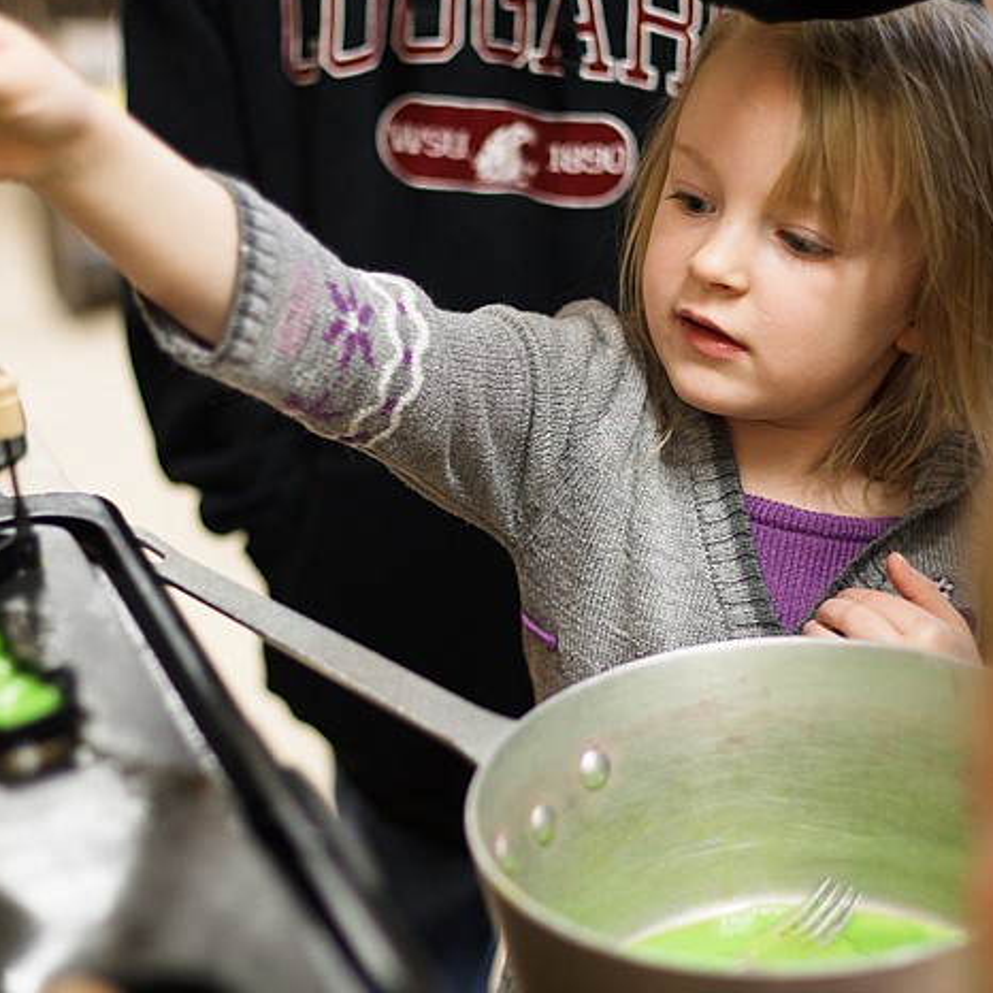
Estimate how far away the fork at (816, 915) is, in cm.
81.8
